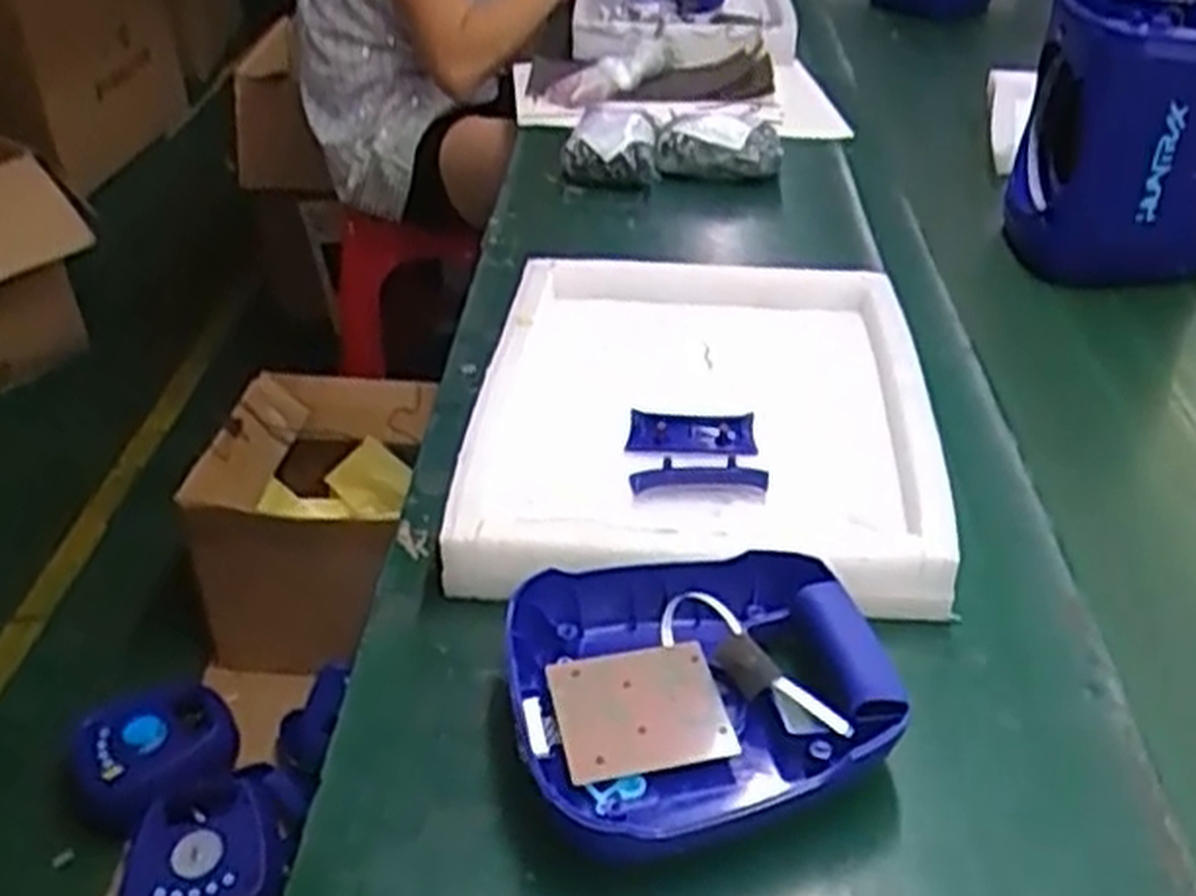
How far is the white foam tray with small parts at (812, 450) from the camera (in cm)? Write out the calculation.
Endpoints: (448, 489), (956, 515)
Actual span: about 33.7 cm
Span in the image = sqrt((956 - 448)^2 + (515 - 489)^2) = 509 px
Focal length: about 1150 px
Distance from the camera = focal length * actual span / span in the image = 1150 * 33.7 / 509 = 76.1 cm
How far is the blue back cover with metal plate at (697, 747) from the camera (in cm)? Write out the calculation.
Endpoints: (511, 706), (909, 706)
Actual span: about 19.3 cm
Span in the image = 909 - 511 = 398 px
Distance from the camera = focal length * actual span / span in the image = 1150 * 19.3 / 398 = 55.8 cm
